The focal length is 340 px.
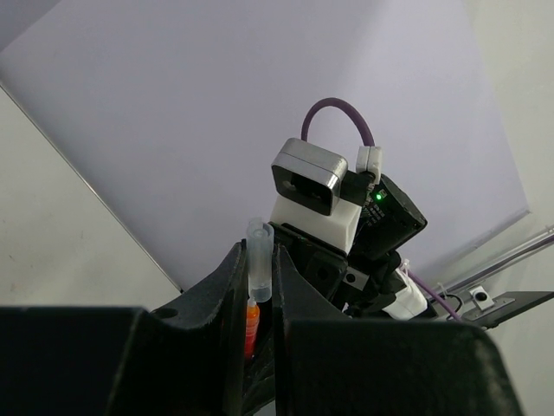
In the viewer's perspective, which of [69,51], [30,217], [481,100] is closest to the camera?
[30,217]

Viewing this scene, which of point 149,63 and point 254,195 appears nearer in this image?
point 149,63

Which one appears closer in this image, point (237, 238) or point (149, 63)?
point (149, 63)

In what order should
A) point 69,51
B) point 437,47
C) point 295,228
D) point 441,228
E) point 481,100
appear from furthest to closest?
point 441,228, point 481,100, point 437,47, point 69,51, point 295,228

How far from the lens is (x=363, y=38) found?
705mm

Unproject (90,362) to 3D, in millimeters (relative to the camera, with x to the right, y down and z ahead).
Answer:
(-17, 14, 31)

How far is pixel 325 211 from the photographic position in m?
0.216

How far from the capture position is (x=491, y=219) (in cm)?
87.5

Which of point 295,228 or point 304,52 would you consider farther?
point 304,52

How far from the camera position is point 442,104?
30.05 inches

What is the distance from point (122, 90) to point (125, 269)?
0.374 meters

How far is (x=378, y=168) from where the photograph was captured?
20.7cm

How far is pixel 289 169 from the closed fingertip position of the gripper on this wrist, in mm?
65

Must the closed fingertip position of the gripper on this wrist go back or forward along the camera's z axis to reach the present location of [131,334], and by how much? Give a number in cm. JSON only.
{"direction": "back", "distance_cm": 11.2}

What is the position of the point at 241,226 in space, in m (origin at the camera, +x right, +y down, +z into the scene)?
(-0.083, 0.040, 0.831)

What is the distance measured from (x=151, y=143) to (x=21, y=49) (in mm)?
300

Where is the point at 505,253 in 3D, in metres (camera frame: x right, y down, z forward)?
(0.607, 0.114, 0.888)

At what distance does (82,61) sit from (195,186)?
34.0 cm

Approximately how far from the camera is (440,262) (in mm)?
906

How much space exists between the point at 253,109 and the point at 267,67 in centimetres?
9.2

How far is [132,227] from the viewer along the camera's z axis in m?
0.812

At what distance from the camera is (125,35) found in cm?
67.4

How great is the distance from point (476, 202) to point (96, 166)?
0.922 metres

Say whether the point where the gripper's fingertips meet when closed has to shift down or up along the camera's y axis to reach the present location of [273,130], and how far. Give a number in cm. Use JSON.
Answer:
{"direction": "up", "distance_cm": 19.6}

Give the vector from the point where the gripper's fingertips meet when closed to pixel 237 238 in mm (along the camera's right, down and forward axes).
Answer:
(-89, 53, 692)

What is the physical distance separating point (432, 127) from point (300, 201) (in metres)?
0.682

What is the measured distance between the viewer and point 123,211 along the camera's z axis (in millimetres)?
796
